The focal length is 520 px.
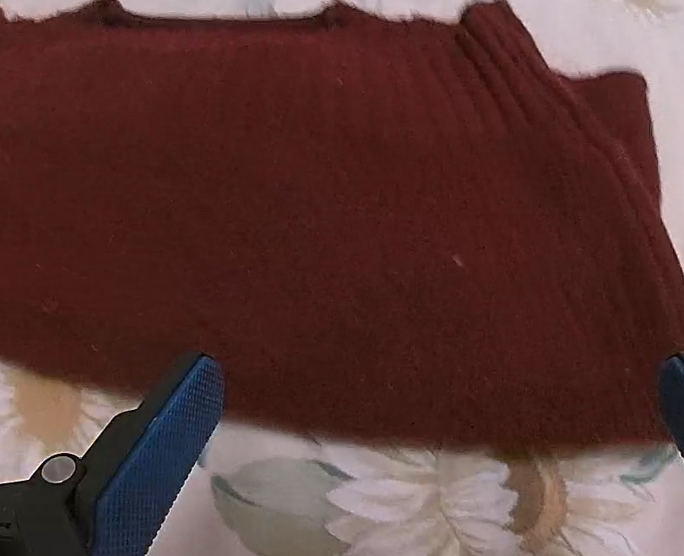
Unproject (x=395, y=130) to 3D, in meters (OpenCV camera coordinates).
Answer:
(0.024, -0.069, 0.238)

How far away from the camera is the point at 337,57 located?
255mm

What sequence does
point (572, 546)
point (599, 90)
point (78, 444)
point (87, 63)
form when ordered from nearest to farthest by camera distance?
1. point (572, 546)
2. point (78, 444)
3. point (599, 90)
4. point (87, 63)

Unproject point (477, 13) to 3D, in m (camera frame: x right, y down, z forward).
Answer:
(0.069, -0.141, 0.247)

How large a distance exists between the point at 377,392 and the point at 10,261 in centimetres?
18.0

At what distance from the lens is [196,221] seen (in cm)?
21.9

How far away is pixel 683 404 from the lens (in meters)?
0.090

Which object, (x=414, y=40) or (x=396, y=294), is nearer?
(x=396, y=294)

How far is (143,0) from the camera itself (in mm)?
326

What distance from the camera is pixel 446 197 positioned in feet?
0.728

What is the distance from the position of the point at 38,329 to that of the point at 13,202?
2.62 inches

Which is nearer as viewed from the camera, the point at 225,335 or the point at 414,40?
the point at 225,335

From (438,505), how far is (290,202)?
0.137 meters

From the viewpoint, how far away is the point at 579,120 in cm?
22.3

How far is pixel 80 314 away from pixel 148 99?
111mm

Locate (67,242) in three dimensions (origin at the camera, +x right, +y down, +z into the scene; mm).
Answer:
(-128, -12, 218)

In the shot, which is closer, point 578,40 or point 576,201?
point 576,201

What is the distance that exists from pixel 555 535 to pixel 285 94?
22.8 cm

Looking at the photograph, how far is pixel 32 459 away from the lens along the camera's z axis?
0.198 metres

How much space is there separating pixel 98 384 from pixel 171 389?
13.1cm

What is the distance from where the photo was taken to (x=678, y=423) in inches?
3.66

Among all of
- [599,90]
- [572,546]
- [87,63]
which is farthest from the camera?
[87,63]

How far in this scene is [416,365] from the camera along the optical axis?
0.196 m
